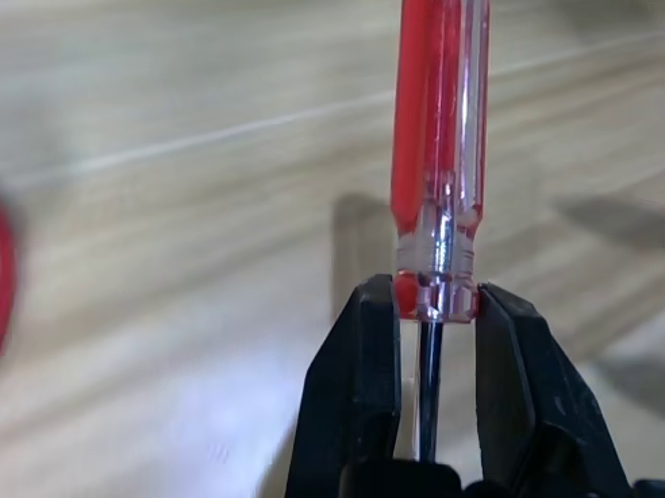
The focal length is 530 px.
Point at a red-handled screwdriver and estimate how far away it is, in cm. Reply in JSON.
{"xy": [437, 135], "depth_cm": 12.0}
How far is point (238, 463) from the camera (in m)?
0.15
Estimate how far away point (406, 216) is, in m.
0.12
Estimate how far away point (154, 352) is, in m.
0.17
